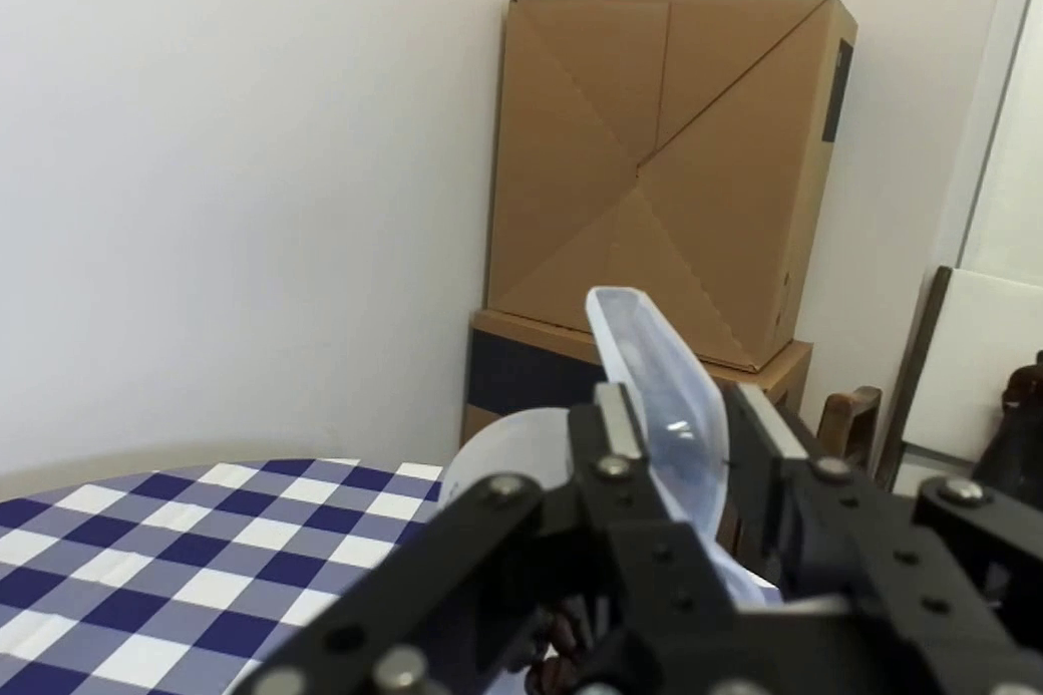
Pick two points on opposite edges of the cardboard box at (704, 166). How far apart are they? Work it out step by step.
Actual span ≈ 54.1 cm
Opposite edges: (499, 130), (823, 188)
Span in pixels = √((823 − 499)² + (188 − 130)²) = 329 px
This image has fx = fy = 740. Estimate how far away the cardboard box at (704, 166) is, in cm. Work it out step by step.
Depth = focal length × actual span ÷ span in pixels = 740 × 54.1 ÷ 329 = 121.7 cm
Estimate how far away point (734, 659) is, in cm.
7.9
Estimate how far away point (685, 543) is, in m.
0.10
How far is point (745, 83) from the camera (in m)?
1.07
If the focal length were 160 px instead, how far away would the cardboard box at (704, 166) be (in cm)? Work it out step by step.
Depth = focal length × actual span ÷ span in pixels = 160 × 54.1 ÷ 329 = 26.3 cm
